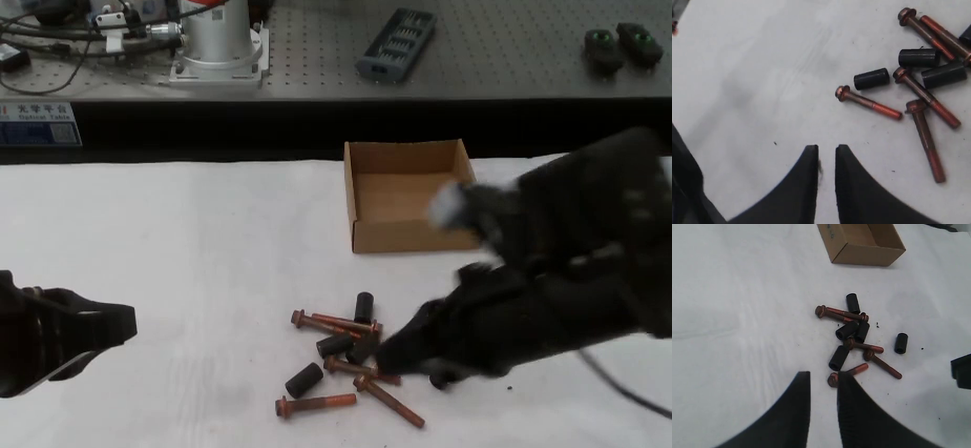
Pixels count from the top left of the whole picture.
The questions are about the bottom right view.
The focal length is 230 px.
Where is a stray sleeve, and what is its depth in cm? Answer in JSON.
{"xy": [901, 343], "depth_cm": 38.6}
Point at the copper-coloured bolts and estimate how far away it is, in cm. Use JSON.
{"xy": [864, 346], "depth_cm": 35.0}
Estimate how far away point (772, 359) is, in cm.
28.2
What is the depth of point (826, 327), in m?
0.344
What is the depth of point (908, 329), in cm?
43.1
